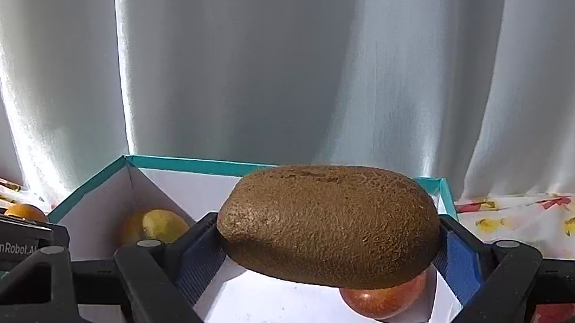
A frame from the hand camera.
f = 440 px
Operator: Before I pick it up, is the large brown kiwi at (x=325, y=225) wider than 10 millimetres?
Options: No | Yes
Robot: Yes
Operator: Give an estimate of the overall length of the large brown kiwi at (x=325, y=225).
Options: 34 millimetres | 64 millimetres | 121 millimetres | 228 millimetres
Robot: 64 millimetres
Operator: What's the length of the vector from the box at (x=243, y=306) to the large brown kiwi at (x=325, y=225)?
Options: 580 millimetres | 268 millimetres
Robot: 268 millimetres
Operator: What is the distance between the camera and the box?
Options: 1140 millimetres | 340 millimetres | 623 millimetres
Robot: 340 millimetres
